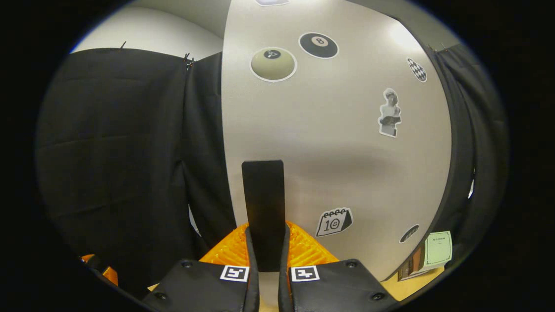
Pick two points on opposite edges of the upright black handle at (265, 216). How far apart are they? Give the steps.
True size: about 2.9 cm
Edge pixels: (247, 217), (285, 215)
Apparent size = sqrt((285 - 247)^2 + (217 - 215)^2) = 38 px
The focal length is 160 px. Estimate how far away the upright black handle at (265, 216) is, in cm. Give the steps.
Depth = focal length * true size / apparent size = 160 * 2.9 / 38 = 12.2 cm
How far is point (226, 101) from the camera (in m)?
0.14
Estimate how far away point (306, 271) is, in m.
0.06
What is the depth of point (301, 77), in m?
0.13
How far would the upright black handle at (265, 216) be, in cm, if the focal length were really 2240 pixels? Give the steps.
Depth = focal length * true size / apparent size = 2240 * 2.9 / 38 = 170.9 cm
